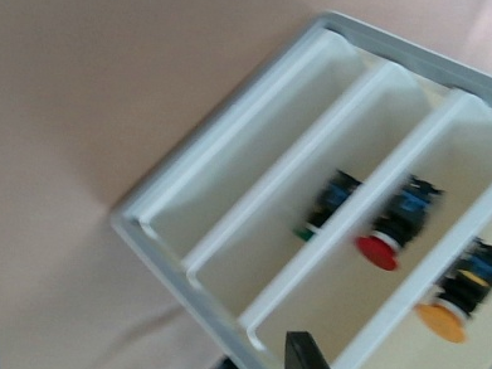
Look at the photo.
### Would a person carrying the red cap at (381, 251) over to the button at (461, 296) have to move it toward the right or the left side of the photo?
right

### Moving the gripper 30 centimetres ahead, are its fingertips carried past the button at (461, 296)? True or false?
true

